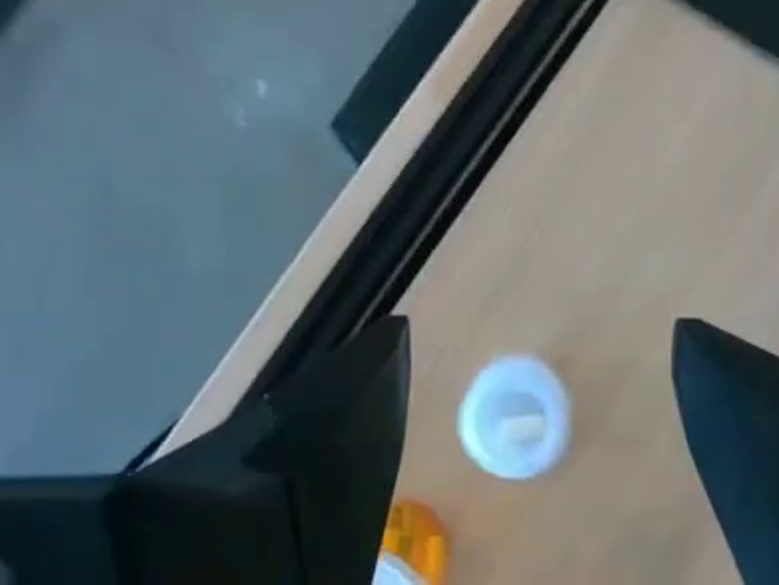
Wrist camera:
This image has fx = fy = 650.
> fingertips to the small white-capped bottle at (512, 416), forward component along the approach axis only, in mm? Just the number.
60
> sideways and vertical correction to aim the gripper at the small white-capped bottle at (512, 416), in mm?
3 left, 58 down
